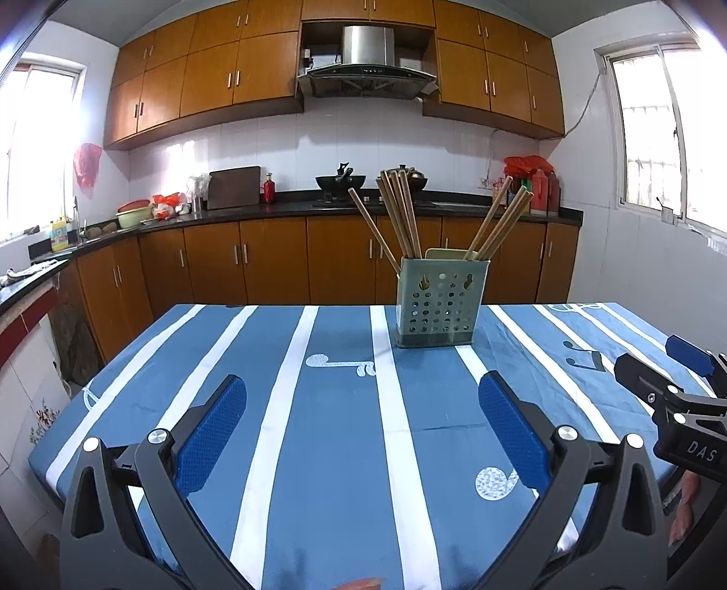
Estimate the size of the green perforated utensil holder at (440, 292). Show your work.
Actual size ~ 15.3 cm
Opposite edges: (439, 346), (444, 250)
Size in pixels = sqrt((444 - 439)**2 + (346 - 250)**2) = 96 px
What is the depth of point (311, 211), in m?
1.416
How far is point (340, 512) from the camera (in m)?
0.177
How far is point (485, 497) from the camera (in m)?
0.181
